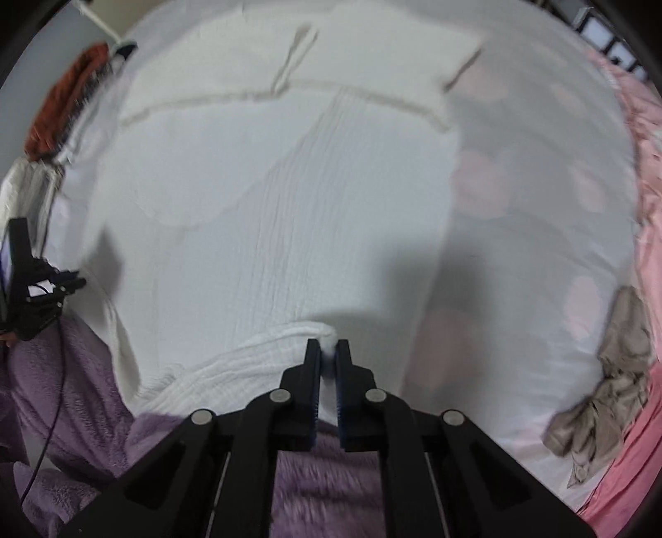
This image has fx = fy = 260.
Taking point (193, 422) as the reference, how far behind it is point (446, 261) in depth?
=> approx. 0.136m
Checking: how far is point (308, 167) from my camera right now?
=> approx. 0.212m
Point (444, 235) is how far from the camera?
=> approx. 0.198m
